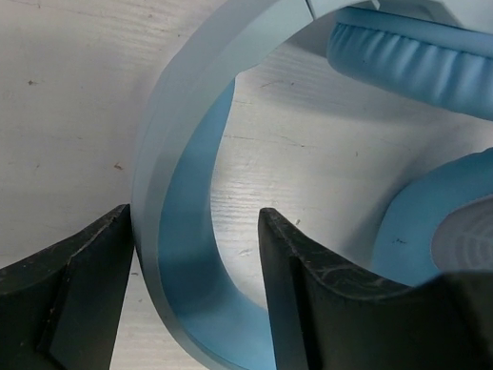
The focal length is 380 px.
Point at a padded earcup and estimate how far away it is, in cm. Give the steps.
Pixel: (458, 70)
Endpoints: (421, 100), (436, 24)
Span in the image = √((436 − 421)² + (100 − 24)²) = 77 px
Physical span ≈ 2.2 cm
Distance from the camera = focal length × physical span / span in the image = 380 × 2.2 / 77 = 10.9 cm
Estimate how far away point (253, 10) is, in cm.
9.5
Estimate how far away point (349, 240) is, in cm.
20.5
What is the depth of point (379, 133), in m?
0.193
